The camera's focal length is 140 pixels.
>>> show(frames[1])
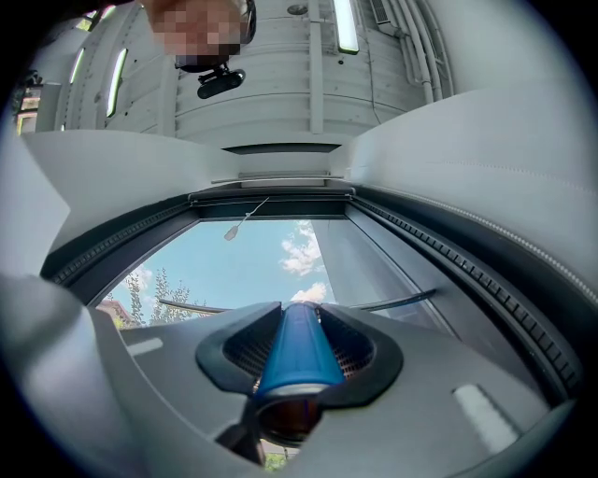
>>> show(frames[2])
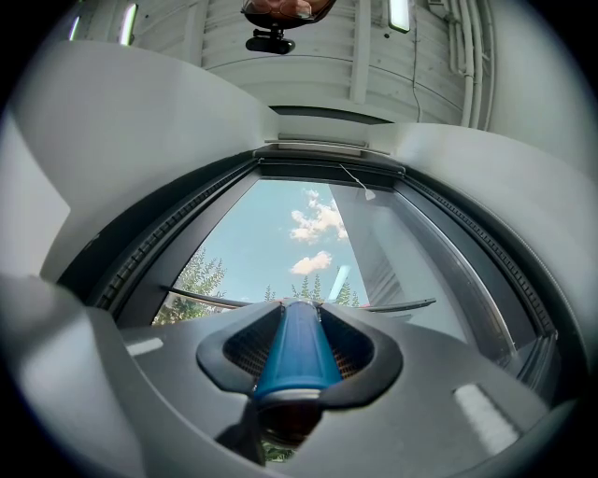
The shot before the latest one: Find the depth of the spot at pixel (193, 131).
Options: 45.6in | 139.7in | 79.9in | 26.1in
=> 45.6in
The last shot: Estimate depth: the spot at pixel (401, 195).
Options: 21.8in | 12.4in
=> 21.8in
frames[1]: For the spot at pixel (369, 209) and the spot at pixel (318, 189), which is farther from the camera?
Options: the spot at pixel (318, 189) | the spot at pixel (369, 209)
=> the spot at pixel (318, 189)
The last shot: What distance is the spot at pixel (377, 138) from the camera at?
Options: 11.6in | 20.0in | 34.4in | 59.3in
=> 34.4in
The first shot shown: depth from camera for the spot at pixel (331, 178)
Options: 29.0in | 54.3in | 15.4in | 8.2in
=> 29.0in
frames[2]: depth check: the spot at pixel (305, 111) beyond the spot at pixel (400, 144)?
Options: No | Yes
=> Yes
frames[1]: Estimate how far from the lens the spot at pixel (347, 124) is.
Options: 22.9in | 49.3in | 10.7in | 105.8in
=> 49.3in
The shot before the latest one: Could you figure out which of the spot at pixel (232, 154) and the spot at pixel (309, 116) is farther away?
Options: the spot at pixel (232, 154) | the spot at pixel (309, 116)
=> the spot at pixel (309, 116)
